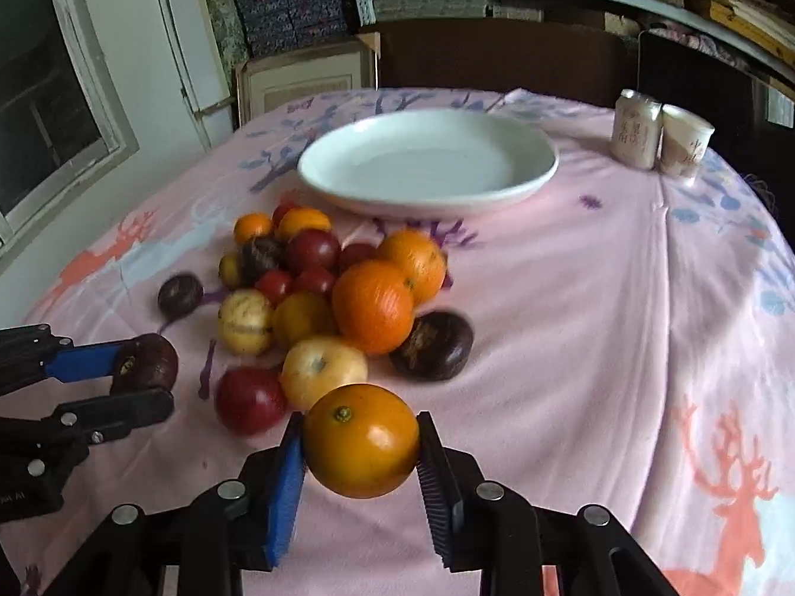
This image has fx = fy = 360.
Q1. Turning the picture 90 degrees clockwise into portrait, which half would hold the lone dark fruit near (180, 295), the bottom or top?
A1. Top

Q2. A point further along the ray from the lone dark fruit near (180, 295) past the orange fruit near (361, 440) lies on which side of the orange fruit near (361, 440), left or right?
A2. Right

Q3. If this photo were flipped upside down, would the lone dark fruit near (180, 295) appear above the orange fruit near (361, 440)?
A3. No

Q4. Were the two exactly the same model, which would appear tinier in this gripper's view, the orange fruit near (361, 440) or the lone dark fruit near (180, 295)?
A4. The lone dark fruit

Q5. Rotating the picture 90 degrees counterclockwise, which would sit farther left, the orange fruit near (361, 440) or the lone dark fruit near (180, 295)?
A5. The lone dark fruit

